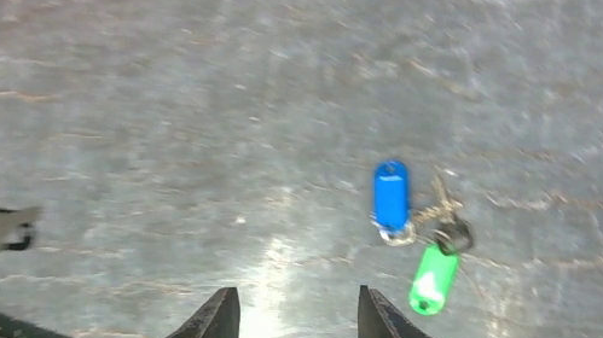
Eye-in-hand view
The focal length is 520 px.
If the arm reached for the image centre instead of the green-tagged key @ (436,269), which way would it need to shift to reach the green-tagged key @ (436,269), left or right?
Answer:
Right.
Trimming the image from the bottom edge upward, which of the green-tagged key @ (436,269) or the blue key @ (390,173) stays visible longer?
Answer:
The blue key.
